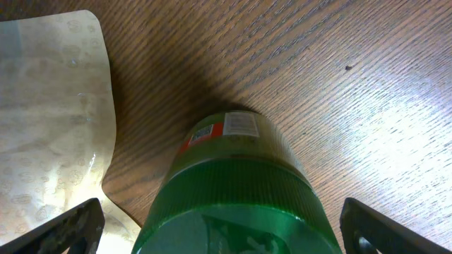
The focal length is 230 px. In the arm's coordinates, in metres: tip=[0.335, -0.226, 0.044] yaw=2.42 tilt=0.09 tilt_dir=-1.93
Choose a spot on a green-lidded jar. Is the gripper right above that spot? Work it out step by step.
Green-lidded jar: at (237, 205)
Spot straight below the gripper: (227, 153)
Offset right in the picture ≈ 0.005 m
Offset up in the picture ≈ 0.026 m (as if seen from straight overhead; perspective puts the point's pixel below the landing spot)
Picture right, in the arm's axes = (cos(yaw), sin(yaw)) = (cos(2.42), sin(2.42)) = (-0.751, 0.661)
Picture up, in the arm's axes = (-sin(yaw), cos(yaw)) = (-0.661, -0.751)
Move = offset right · picture right + offset up · picture up = 0.005 · (-0.751, 0.661) + 0.026 · (-0.661, -0.751) = (-0.021, -0.016) m
New position = tip + move = (0.335, -0.226) + (-0.021, -0.016) = (0.314, -0.242) m
Length of the move = √((-0.021)² + (-0.016)²) = 0.026 m
Lined up (within 0.02 m)? 0.026 ≥ 0.02, so no
